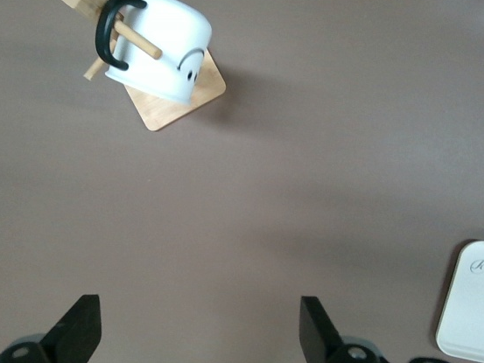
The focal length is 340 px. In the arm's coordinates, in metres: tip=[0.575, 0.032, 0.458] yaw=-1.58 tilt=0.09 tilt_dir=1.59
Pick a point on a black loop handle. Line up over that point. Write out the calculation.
Black loop handle: at (115, 3)
Where the gripper would land: (237, 197)
Error right in the image ≈ -0.089 m
Error up in the image ≈ 0.208 m
Image right, in the arm's axes = (cos(yaw), sin(yaw)) = (cos(-1.58), sin(-1.58)) = (-0.009, -1.000)
Image up, in the arm's axes = (-sin(yaw), cos(yaw)) = (1.000, -0.009)
Move = error right * image right + error up * image up = -0.089 * (-0.009, -1.000) + 0.208 * (1.000, -0.009) = (0.209, 0.087) m
New position = tip + move = (0.575, 0.032) + (0.209, 0.087) = (0.784, 0.119) m
Distance to move = sqrt(0.209^2 + 0.087^2) = 0.226 m
Lined up to begin with (within 0.02 m)? 0.226 >= 0.02, so no
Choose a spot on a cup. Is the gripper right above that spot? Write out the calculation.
Cup: at (171, 24)
Where the gripper would land: (237, 197)
Error right in the image ≈ -0.046 m
Error up in the image ≈ 0.197 m
Image right, in the arm's axes = (cos(yaw), sin(yaw)) = (cos(-1.58), sin(-1.58)) = (-0.009, -1.000)
Image up, in the arm's axes = (-sin(yaw), cos(yaw)) = (1.000, -0.009)
Move = error right * image right + error up * image up = -0.046 * (-0.009, -1.000) + 0.197 * (1.000, -0.009) = (0.197, 0.044) m
New position = tip + move = (0.575, 0.032) + (0.197, 0.044) = (0.772, 0.076) m
Distance to move = sqrt(0.197^2 + 0.044^2) = 0.202 m
Lined up (within 0.02 m)? 0.202 >= 0.02, so no
